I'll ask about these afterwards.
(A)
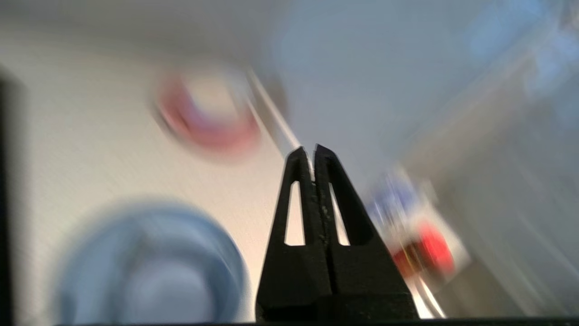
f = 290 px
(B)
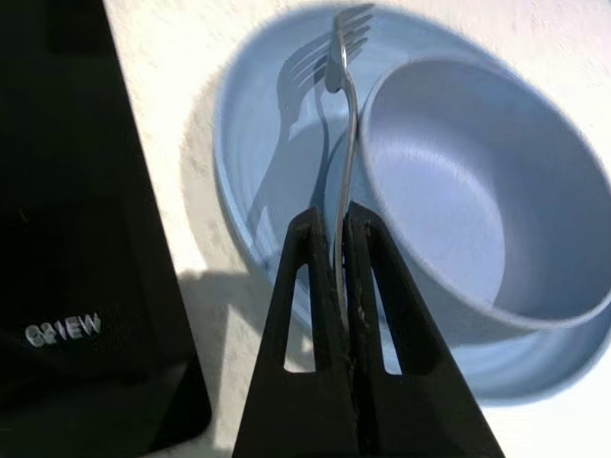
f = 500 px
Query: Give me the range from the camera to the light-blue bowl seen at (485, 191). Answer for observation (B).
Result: The distance between the lens and the light-blue bowl seen at (485, 191) is 24.3 cm.
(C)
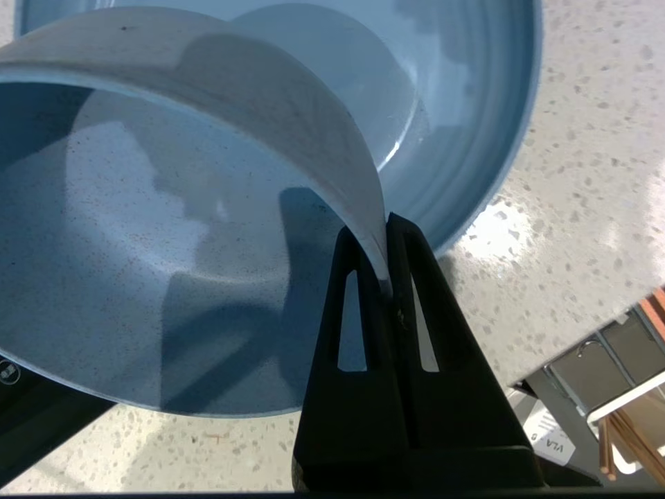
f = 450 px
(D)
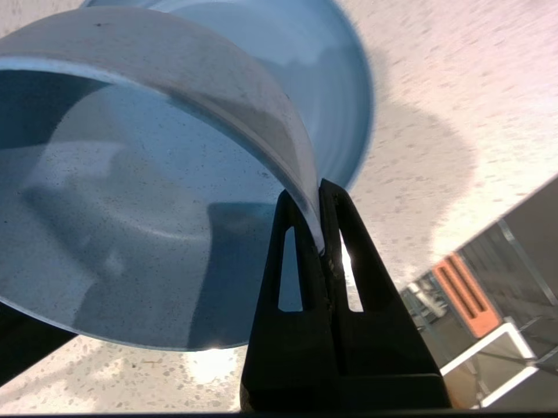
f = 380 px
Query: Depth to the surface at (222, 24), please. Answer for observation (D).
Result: The distance between the camera and the surface at (222, 24) comes out to 26.7 cm.
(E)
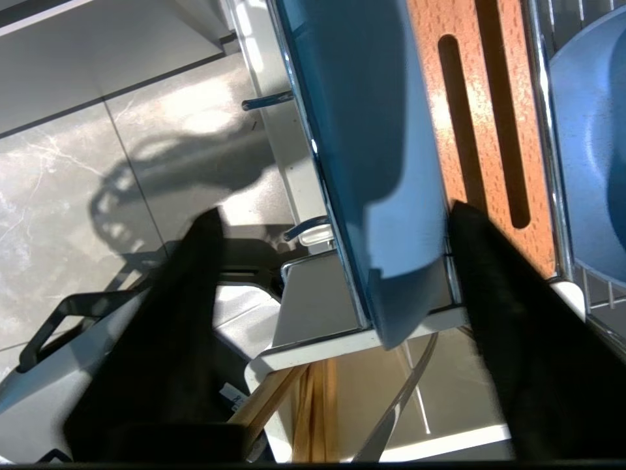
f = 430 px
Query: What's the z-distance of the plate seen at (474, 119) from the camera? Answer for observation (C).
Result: The distance between the camera and the plate seen at (474, 119) comes out to 18.8 cm.
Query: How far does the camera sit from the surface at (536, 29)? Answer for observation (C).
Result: The distance between the lens and the surface at (536, 29) is 16.7 cm.
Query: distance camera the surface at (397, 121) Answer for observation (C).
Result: The surface at (397, 121) has a depth from the camera of 20.2 cm.
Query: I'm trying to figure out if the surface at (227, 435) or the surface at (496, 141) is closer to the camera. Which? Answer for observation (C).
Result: Looking at the surface at (227, 435) and the surface at (496, 141), the camera sits closer to the surface at (496, 141).
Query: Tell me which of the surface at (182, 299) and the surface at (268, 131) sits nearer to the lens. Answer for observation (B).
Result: Of the surface at (182, 299) and the surface at (268, 131), the one in front from the camera's view is the surface at (182, 299).
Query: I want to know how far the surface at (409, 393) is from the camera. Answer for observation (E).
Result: The surface at (409, 393) appears at a camera distance of 23.6 cm.
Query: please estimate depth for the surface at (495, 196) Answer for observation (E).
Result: The distance between the lens and the surface at (495, 196) is 18.7 cm.
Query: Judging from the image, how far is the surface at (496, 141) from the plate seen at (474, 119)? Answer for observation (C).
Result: The real-world distance between the surface at (496, 141) and the plate seen at (474, 119) is approximately 1.5 cm.
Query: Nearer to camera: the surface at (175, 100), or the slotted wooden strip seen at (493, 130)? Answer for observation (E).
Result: The nearer to the camera, of the surface at (175, 100) and the slotted wooden strip seen at (493, 130), is the slotted wooden strip seen at (493, 130).
